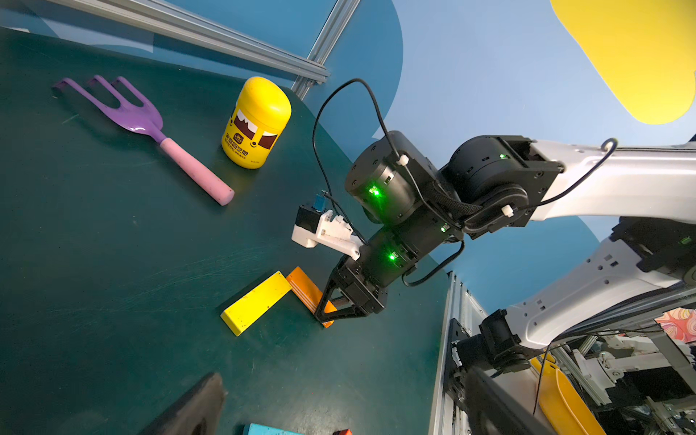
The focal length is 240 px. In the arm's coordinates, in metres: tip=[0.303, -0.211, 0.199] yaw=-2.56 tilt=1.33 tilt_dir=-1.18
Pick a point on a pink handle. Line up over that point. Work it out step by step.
Pink handle: at (194, 168)
Where the gripper would land: below the picture
Offset right in the picture ≈ -0.114 m
Offset up in the picture ≈ 0.236 m
Picture right, in the arm's axes = (cos(yaw), sin(yaw)) = (cos(-2.56), sin(-2.56)) = (-0.836, -0.549)
Picture up, in the arm's axes = (-sin(yaw), cos(yaw)) = (0.549, -0.836)
Move = offset right × picture right + offset up × picture up = -0.114 × (-0.836, -0.549) + 0.236 × (0.549, -0.836) = (0.225, -0.135) m
Goal = tip + move = (0.303, -0.211) + (0.225, -0.135) = (0.528, -0.346) m
Length of the move = √(0.225² + (-0.135)²) = 0.262 m
Lined up before the move (within 0.02 m)? 0.262 ≥ 0.02, so no
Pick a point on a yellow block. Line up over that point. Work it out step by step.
Yellow block: at (243, 313)
Where the gripper would land: below the picture
Offset right in the picture ≈ -0.004 m
Offset up in the picture ≈ 0.095 m
Picture right, in the arm's axes = (cos(yaw), sin(yaw)) = (cos(-2.56), sin(-2.56)) = (-0.836, -0.549)
Picture up, in the arm's axes = (-sin(yaw), cos(yaw)) = (0.549, -0.836)
Move = offset right × picture right + offset up × picture up = -0.004 × (-0.836, -0.549) + 0.095 × (0.549, -0.836) = (0.055, -0.077) m
Goal = tip + move = (0.303, -0.211) + (0.055, -0.077) = (0.358, -0.288) m
Length of the move = √(0.055² + (-0.077)²) = 0.095 m
Lined up before the move (within 0.02 m)? 0.095 ≥ 0.02, so no
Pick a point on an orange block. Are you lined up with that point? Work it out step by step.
Orange block: at (305, 289)
Where the gripper would land: below the picture
Offset right in the picture ≈ 0.065 m
Offset up in the picture ≈ 0.149 m
Picture right, in the arm's axes = (cos(yaw), sin(yaw)) = (cos(-2.56), sin(-2.56)) = (-0.836, -0.549)
Picture up, in the arm's axes = (-sin(yaw), cos(yaw)) = (0.549, -0.836)
Move = offset right × picture right + offset up × picture up = 0.065 × (-0.836, -0.549) + 0.149 × (0.549, -0.836) = (0.027, -0.160) m
Goal = tip + move = (0.303, -0.211) + (0.027, -0.160) = (0.330, -0.371) m
Length of the move = √(0.027² + (-0.160)²) = 0.162 m
Lined up (within 0.02 m)? 0.162 ≥ 0.02, so no
